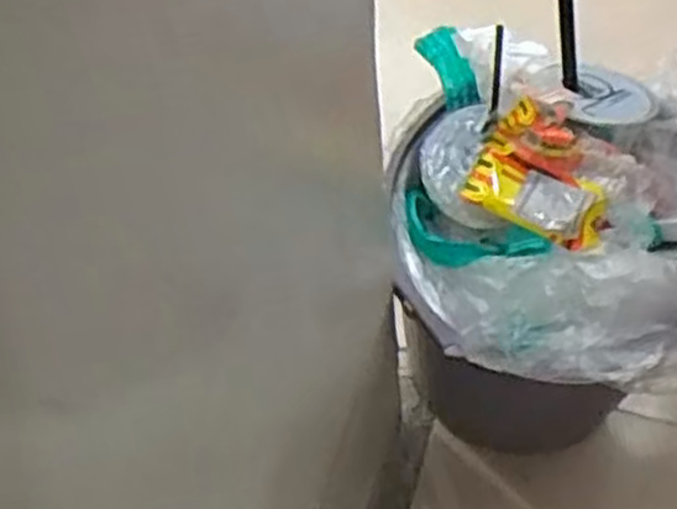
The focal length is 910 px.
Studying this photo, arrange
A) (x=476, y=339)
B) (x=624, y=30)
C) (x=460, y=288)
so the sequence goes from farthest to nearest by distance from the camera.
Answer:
(x=624, y=30)
(x=460, y=288)
(x=476, y=339)

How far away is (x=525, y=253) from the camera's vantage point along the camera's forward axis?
64.6cm

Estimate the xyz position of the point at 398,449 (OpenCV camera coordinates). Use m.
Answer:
(0.057, 0.182, 0.866)

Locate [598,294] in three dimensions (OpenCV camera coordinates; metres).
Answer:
(0.160, 0.025, 0.552)

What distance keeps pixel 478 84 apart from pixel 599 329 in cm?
23.3

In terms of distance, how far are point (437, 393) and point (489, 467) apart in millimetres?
84

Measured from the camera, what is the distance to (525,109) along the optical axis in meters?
0.627

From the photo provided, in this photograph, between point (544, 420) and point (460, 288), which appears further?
point (544, 420)

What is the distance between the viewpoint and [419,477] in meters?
0.867

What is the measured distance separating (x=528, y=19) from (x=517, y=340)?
2.340 feet

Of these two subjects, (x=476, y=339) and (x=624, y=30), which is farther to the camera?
(x=624, y=30)

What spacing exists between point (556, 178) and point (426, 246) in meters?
0.107

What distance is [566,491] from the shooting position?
84.6 cm

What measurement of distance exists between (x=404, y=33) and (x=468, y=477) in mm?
566

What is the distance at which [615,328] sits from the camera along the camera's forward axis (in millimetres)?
558

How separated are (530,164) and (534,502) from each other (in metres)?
0.358

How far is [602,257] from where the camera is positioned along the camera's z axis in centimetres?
55.0

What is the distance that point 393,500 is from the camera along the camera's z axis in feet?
2.791

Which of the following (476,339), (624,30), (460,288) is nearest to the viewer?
(476,339)

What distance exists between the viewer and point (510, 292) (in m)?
0.614

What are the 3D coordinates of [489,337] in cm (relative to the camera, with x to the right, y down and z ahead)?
(9.7, 5.3, 57.9)

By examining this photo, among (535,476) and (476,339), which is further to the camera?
(535,476)

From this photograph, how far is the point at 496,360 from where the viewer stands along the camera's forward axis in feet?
1.885
